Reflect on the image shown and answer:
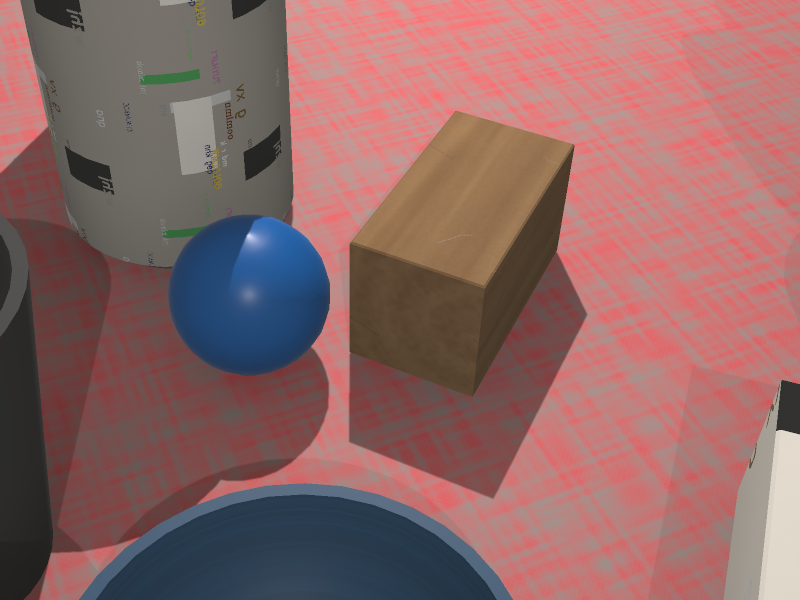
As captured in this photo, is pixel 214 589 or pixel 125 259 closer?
pixel 214 589

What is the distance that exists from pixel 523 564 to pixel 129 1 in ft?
0.540

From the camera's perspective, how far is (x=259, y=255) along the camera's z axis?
0.277 metres

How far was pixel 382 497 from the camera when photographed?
0.782ft

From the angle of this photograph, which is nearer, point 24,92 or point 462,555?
point 462,555

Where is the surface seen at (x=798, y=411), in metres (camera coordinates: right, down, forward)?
(0.087, 0.024, 0.243)

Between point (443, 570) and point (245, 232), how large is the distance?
0.100 metres

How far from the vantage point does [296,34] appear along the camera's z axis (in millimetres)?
437

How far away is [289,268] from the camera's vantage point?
279 mm

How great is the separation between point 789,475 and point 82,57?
195 millimetres

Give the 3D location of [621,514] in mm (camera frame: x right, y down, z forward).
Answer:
(55, 53, 273)

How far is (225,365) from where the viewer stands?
11.24 inches

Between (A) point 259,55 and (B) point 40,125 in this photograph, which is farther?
(B) point 40,125

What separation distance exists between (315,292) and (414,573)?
81 millimetres

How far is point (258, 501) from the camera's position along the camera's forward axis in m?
0.237

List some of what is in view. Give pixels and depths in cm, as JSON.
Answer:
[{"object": "block", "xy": [457, 250], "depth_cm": 28.2}]

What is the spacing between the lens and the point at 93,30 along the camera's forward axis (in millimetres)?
274

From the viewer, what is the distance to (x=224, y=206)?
317 millimetres
